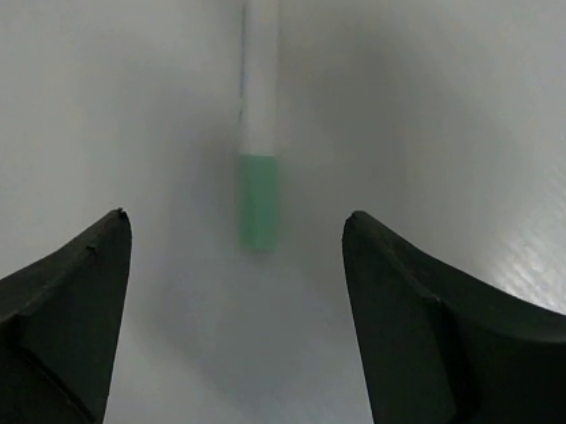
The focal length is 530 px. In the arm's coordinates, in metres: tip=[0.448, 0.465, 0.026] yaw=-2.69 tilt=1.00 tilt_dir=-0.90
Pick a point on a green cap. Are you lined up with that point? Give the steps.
Green cap: pixel (260, 201)
Spot straight below the gripper: (268, 220)
Error right in the image ≈ -0.002 m
Error up in the image ≈ 0.007 m
Image right, in the arm's axes = (cos(yaw), sin(yaw)) = (cos(-2.69), sin(-2.69)) = (-0.900, -0.436)
Image up, in the arm's axes = (-sin(yaw), cos(yaw)) = (0.436, -0.900)
Move = error right × image right + error up × image up = -0.002 × (-0.900, -0.436) + 0.007 × (0.436, -0.900) = (0.005, -0.005) m
Target = tip + move = (0.448, 0.465) + (0.005, -0.005) = (0.453, 0.460) m
Length of the move = √(0.005² + (-0.005)²) = 0.007 m
Lined up (within 0.02 m)? 0.007 < 0.02, so yes
